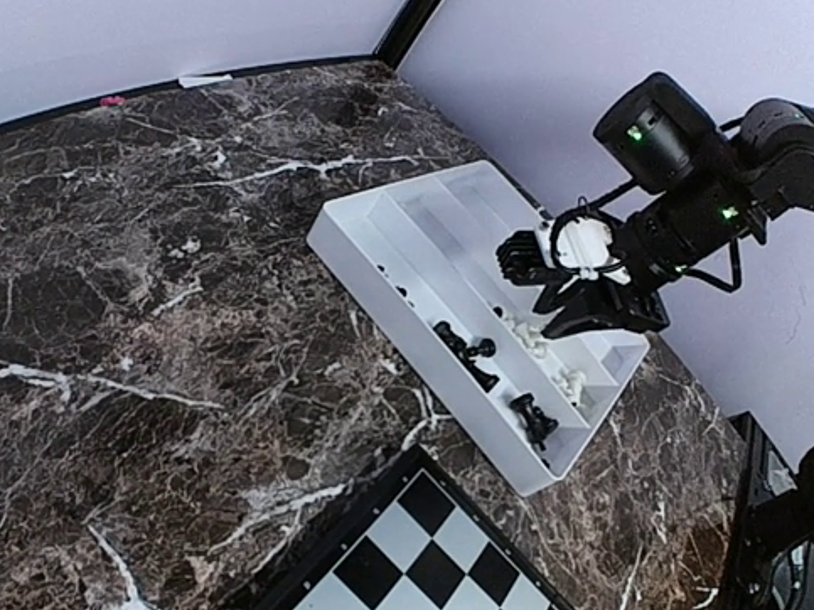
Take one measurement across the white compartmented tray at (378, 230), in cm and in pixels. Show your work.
Actual span ~ 26.6 cm
Edges: (386, 188), (595, 431)
Apparent span = sqrt((595 - 386)**2 + (431 - 188)**2) = 321 px
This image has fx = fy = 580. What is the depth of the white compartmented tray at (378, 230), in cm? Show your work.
Depth = focal length * actual span / apparent span = 580 * 26.6 / 321 = 48.1 cm
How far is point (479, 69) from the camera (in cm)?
70.3
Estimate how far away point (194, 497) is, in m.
0.30
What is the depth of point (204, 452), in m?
0.32
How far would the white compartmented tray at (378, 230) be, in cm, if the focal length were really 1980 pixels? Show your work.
Depth = focal length * actual span / apparent span = 1980 * 26.6 / 321 = 164.1 cm
